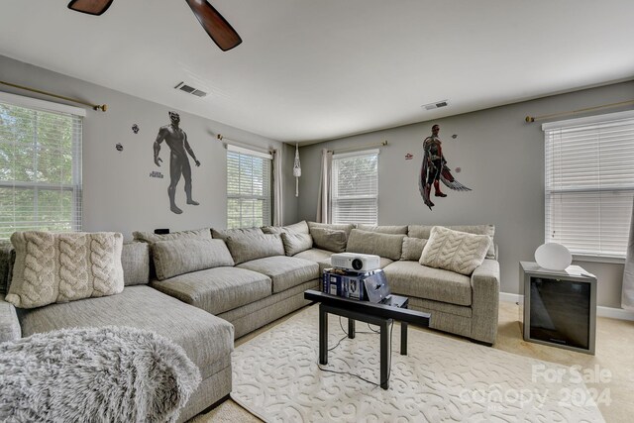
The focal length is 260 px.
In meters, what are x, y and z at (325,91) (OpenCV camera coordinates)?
(0.09, -1.25, 2.75)

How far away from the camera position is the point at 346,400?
1.53 m

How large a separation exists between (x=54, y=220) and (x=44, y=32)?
1492 millimetres

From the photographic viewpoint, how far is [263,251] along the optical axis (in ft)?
10.4

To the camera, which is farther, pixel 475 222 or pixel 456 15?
pixel 475 222

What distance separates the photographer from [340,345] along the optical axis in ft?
7.07

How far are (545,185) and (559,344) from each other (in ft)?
5.52

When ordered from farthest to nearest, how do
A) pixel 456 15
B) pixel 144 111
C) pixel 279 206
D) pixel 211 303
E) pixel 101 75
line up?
pixel 279 206
pixel 144 111
pixel 101 75
pixel 211 303
pixel 456 15

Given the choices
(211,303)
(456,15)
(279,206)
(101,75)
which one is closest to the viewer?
(456,15)

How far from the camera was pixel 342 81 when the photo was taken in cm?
254

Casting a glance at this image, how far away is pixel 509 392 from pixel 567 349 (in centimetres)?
97

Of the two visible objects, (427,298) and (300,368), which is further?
(427,298)

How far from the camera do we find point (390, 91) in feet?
9.05

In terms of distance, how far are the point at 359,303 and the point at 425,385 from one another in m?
0.64

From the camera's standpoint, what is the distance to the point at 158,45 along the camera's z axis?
1.96 m

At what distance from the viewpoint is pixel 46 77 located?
2.29 meters

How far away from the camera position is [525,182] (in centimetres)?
304

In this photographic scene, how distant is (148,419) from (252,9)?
6.91 feet

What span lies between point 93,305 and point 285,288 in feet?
4.94

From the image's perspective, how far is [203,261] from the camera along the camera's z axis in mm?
2531

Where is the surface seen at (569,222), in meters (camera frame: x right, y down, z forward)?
(2.71, 0.12, 2.85)

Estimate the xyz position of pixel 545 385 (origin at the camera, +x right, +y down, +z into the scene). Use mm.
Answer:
(1433, 1094, 1661)

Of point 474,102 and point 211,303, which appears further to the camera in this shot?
point 474,102
